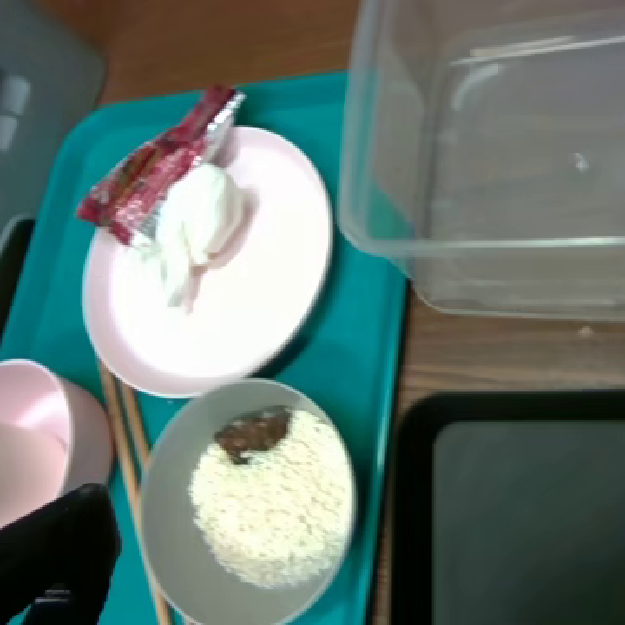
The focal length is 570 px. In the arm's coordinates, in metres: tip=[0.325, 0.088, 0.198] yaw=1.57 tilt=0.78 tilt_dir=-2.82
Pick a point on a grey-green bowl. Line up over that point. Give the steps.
Grey-green bowl: at (216, 599)
Where the gripper would land: (507, 497)
Offset right in the picture ≈ -0.147 m
Offset up in the picture ≈ -0.052 m
Picture right, in the arm's axes = (cos(yaw), sin(yaw)) = (cos(1.57), sin(1.57)) = (0.001, 1.000)
Picture up, in the arm's axes = (-sin(yaw), cos(yaw)) = (-1.000, 0.001)
Move = offset right × picture right + offset up × picture up = -0.147 × (0.001, 1.000) + (-0.052) × (-1.000, 0.001) = (0.052, -0.147) m
Target = tip + move = (0.325, 0.088) + (0.052, -0.147) = (0.377, -0.059) m
Length of the move = √(0.052² + (-0.147)²) = 0.156 m
Lined up before the move (within 0.02 m)? 0.156 ≥ 0.02, so no
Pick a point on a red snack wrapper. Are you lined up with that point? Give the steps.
Red snack wrapper: at (118, 207)
Where the gripper would land: (507, 497)
Offset right in the picture ≈ -0.248 m
Offset up in the picture ≈ 0.186 m
Picture right, in the arm's axes = (cos(yaw), sin(yaw)) = (cos(1.57), sin(1.57)) = (0.001, 1.000)
Picture up, in the arm's axes = (-sin(yaw), cos(yaw)) = (-1.000, 0.001)
Move = offset right × picture right + offset up × picture up = -0.248 × (0.001, 1.000) + 0.186 × (-1.000, 0.001) = (-0.186, -0.248) m
Target = tip + move = (0.325, 0.088) + (-0.186, -0.248) = (0.139, -0.160) m
Length of the move = √((-0.186)² + (-0.248)²) = 0.310 m
Lined up (within 0.02 m)? 0.310 ≥ 0.02, so no
